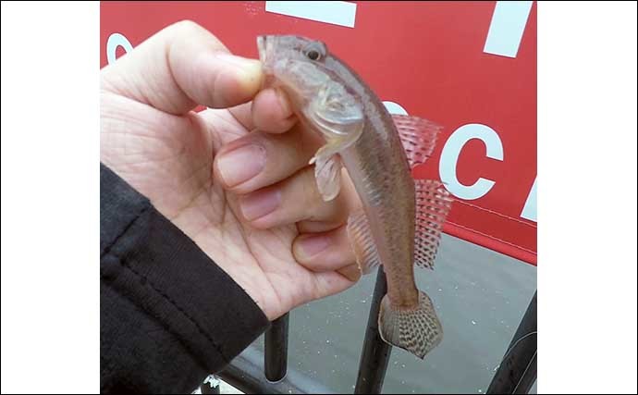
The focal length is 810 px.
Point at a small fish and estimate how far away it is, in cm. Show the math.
Location: (374, 177)
Opposite edges: (304, 38), (440, 340)
Size in the image = sqrt((440 - 304)**2 + (340 - 38)**2) = 331 px
Actual size ~ 13.0 cm
Depth = focal length * actual size / size in the image = 810 * 13.0 / 331 = 31.8 cm
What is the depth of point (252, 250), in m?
0.403
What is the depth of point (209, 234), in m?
0.390
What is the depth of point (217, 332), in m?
0.363
